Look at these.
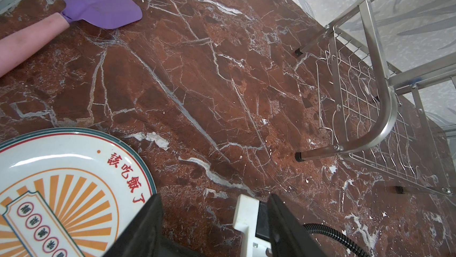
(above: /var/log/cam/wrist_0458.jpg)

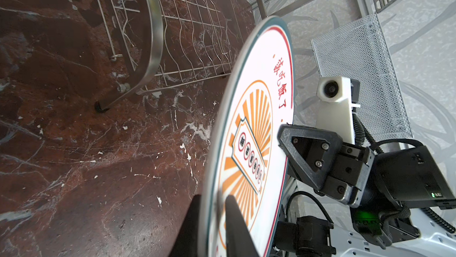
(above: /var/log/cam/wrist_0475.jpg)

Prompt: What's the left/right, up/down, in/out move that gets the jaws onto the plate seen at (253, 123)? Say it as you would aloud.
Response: Twenty-seven millimetres right, then seventeen millimetres up, then forty-seven millimetres forward.

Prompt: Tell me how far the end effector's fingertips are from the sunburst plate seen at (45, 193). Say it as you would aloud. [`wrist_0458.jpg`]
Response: One hundred eighty-seven millimetres.

